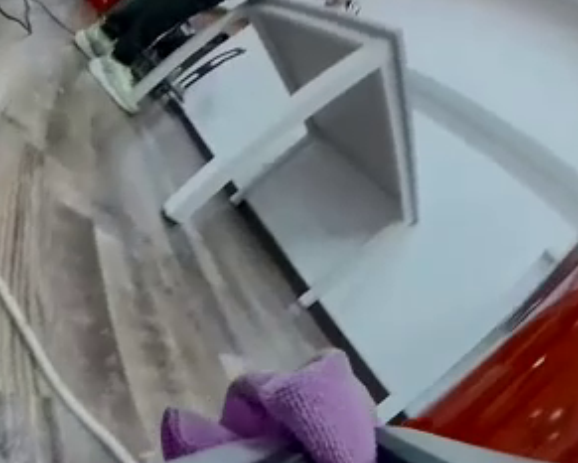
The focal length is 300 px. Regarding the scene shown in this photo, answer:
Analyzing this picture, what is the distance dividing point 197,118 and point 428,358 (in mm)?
2799

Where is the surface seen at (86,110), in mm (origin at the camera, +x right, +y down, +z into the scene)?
(-494, -304, 683)

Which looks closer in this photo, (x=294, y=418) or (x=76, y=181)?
(x=294, y=418)

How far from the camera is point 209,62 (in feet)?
9.467

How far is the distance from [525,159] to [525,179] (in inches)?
4.78

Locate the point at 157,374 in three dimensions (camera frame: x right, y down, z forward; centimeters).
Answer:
(-16.0, 16.2, 32.5)

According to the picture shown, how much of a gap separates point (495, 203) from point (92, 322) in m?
1.682

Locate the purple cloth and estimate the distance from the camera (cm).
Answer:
[296,424], 7.9 cm

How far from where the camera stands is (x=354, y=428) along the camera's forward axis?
0.079 m

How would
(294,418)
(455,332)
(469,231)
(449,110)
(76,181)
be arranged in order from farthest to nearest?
(449,110) > (469,231) > (455,332) > (76,181) > (294,418)

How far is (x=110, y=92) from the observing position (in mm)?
988

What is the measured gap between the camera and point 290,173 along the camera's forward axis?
198.6 centimetres

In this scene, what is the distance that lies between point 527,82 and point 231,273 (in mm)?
2054

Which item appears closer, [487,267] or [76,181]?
[76,181]

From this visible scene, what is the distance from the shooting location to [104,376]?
10.11 inches

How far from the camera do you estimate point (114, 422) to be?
0.737 feet

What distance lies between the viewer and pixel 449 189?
1502 millimetres

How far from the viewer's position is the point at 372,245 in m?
1.512
